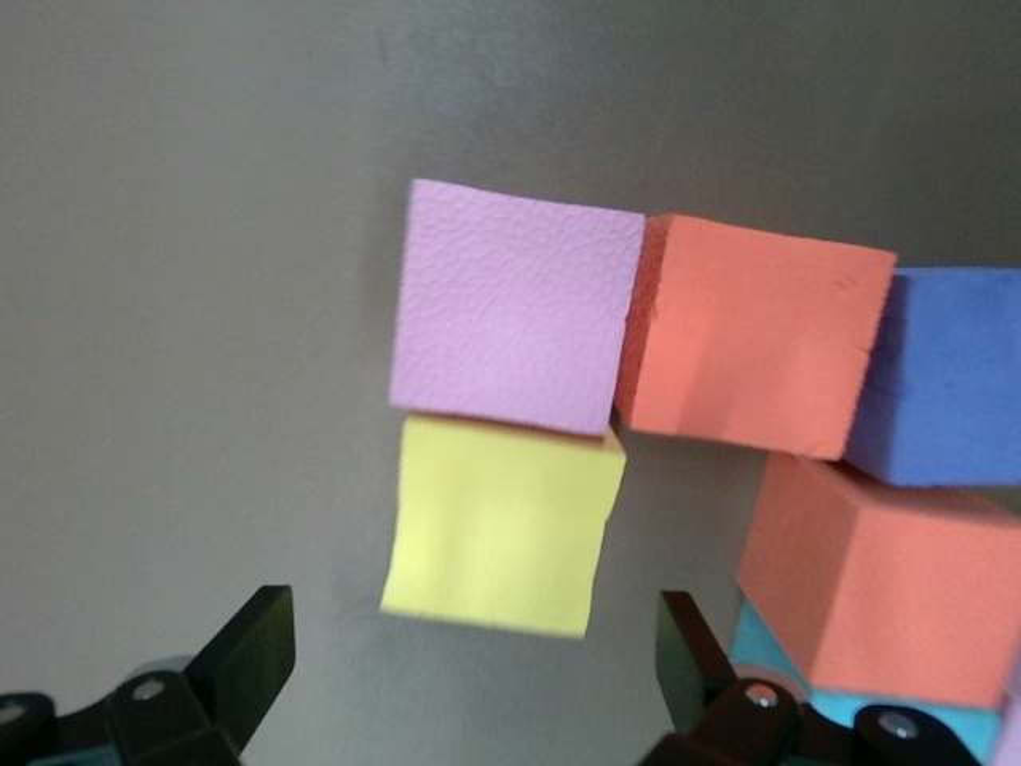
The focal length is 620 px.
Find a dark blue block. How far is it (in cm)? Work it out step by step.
Position in the image: (951, 385)
Edge pixels: (932, 268), (932, 485)
Size in pixels = 485 − 268 = 217 px
Real size ≈ 6.1 cm
Depth = focal length × real size ÷ size in pixels = 620 × 6.1 ÷ 217 = 17.4 cm
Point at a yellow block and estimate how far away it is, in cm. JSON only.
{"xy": [503, 524], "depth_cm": 17.7}
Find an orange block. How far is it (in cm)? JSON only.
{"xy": [748, 340], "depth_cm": 16.7}
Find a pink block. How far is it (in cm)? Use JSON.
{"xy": [514, 302], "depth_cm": 16.1}
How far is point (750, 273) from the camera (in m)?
0.163
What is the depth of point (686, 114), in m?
0.208
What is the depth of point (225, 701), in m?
0.116
